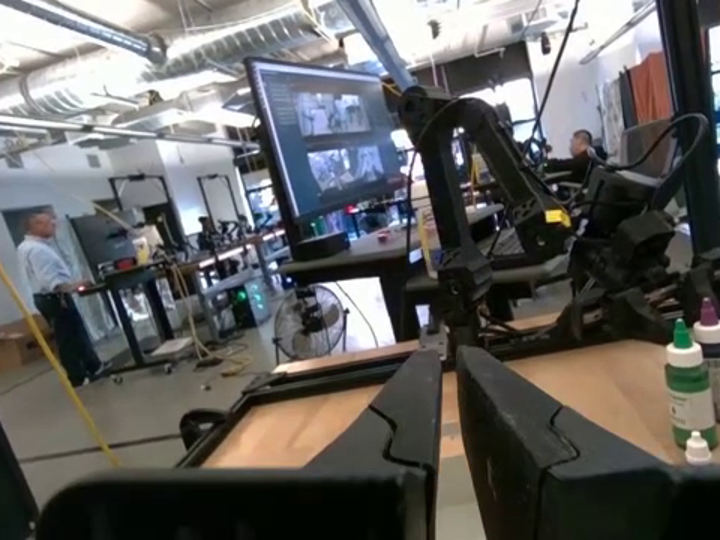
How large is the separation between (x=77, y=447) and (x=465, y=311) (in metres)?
3.293

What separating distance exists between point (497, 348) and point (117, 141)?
5602mm

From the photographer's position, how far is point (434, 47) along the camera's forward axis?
188.35 inches

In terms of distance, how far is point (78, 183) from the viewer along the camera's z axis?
17.448 ft

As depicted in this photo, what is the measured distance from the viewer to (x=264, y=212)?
205.37 inches

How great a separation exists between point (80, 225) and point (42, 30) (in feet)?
4.974

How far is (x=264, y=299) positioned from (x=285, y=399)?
13.977 ft

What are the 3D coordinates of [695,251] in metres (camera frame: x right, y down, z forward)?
(0.468, -0.026, 0.639)

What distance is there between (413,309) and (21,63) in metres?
4.715

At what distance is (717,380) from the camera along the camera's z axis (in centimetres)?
42.0

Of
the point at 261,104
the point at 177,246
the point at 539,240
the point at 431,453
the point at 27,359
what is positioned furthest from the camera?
the point at 27,359

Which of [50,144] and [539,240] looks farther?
[50,144]

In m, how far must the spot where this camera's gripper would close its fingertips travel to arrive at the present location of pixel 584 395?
0.524

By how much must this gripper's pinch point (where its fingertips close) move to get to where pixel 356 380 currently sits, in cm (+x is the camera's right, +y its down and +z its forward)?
(-2.3, 15.4, 66.1)

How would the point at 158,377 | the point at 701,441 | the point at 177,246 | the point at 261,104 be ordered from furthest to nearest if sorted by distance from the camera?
the point at 177,246 > the point at 158,377 > the point at 261,104 > the point at 701,441

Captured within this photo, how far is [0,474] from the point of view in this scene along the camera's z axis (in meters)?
2.148

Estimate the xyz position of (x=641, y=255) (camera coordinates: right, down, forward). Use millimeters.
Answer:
(303, -15, 500)

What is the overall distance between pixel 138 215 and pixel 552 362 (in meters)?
4.619

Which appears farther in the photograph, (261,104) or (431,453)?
(261,104)

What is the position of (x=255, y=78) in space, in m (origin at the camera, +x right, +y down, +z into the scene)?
(-0.248, -0.460, 1.193)

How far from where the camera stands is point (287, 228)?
129.3 centimetres

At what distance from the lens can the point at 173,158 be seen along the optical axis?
5.256m

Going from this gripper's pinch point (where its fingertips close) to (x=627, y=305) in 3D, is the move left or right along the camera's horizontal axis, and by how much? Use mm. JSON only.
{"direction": "right", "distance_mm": 257}

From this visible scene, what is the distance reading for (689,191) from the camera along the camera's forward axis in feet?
2.039

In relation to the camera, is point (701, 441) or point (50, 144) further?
point (50, 144)

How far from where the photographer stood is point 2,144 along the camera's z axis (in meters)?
5.044

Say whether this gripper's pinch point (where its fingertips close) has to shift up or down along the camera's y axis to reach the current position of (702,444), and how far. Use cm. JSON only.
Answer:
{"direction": "down", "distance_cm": 11.7}
